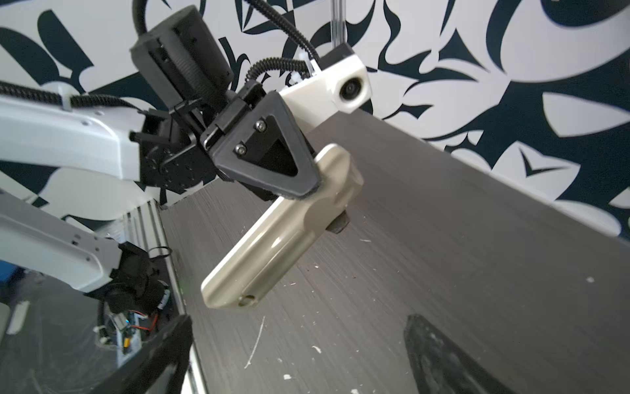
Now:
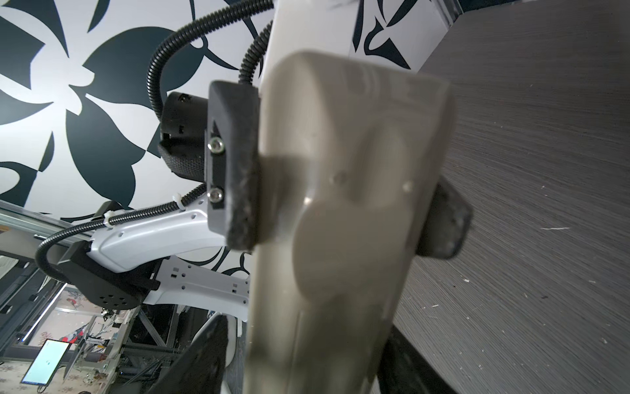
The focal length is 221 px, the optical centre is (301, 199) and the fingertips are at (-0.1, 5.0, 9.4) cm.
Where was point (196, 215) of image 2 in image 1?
[90, 124]
